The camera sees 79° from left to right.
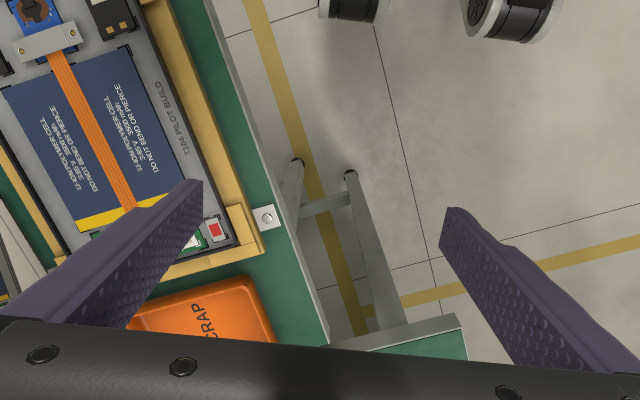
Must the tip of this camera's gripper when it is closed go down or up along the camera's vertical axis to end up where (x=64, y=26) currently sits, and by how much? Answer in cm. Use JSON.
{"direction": "up", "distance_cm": 13.9}

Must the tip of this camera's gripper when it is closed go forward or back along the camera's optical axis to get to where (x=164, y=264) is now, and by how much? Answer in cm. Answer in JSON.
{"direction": "back", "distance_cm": 5.2}

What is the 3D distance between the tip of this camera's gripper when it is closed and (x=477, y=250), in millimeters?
79

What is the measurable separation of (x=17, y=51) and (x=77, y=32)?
0.167 ft

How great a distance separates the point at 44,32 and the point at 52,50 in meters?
0.013

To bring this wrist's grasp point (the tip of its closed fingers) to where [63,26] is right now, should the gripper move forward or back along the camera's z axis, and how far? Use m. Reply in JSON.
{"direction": "forward", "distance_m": 0.084}

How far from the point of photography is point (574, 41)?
102.1 cm

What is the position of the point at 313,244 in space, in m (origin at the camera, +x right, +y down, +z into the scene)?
(-0.020, 0.140, 1.215)

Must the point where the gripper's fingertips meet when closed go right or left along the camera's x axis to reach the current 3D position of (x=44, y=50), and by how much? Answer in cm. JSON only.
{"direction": "left", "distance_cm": 21.4}

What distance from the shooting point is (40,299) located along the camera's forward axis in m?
0.096

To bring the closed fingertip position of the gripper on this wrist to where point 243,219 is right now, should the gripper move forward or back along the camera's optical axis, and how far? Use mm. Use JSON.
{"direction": "forward", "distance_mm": 139}

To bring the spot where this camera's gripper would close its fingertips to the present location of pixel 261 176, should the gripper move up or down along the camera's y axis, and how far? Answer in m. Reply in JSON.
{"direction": "up", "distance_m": 0.029}

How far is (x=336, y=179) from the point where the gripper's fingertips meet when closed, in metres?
0.940

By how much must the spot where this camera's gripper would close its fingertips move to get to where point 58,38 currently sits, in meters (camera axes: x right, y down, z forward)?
(-0.201, -0.130, 0.086)

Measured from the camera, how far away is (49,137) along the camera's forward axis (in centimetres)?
32.2

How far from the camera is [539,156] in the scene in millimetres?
1123

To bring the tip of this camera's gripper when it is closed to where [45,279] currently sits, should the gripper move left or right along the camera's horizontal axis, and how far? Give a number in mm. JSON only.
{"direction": "left", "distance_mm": 77}

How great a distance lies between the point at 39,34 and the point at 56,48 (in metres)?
0.015

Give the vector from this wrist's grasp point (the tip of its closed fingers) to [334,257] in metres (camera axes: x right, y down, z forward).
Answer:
(0.044, 0.175, 1.021)

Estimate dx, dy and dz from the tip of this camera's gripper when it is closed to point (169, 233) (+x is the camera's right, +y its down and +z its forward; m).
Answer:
(-0.063, 0.006, -0.052)
